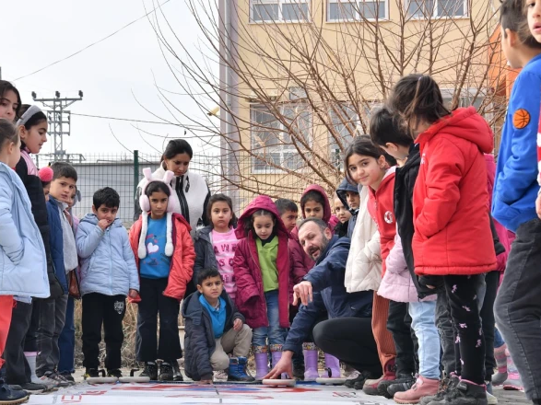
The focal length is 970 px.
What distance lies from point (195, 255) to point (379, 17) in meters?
3.83

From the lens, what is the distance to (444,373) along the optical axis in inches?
207

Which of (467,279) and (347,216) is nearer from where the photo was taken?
(467,279)

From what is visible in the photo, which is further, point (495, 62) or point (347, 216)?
point (495, 62)

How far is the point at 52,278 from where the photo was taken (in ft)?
21.5

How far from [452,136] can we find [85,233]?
356 cm

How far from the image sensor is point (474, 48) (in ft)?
30.9

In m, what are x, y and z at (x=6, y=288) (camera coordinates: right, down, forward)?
(-1.43, 0.47, 5.23)

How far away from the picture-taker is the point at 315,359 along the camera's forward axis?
24.6 ft

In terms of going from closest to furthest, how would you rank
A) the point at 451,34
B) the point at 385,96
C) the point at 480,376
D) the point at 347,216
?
1. the point at 480,376
2. the point at 347,216
3. the point at 385,96
4. the point at 451,34

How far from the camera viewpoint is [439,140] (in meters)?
4.96

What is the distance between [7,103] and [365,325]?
112 inches

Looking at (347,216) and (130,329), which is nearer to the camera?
(347,216)

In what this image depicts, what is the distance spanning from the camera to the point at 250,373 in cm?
868

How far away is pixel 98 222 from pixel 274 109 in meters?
2.71

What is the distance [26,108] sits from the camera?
22.4 ft

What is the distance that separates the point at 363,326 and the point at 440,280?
1.84 m

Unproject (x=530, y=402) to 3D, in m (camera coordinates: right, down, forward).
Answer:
(1.46, 1.12, 5.51)

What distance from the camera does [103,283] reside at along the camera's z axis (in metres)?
7.44

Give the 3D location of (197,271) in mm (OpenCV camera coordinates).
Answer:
(-577, 544, 7674)

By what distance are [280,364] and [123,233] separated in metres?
1.69

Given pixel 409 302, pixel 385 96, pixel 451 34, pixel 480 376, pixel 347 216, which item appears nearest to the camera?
pixel 480 376

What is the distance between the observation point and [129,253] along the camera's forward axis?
7609 millimetres
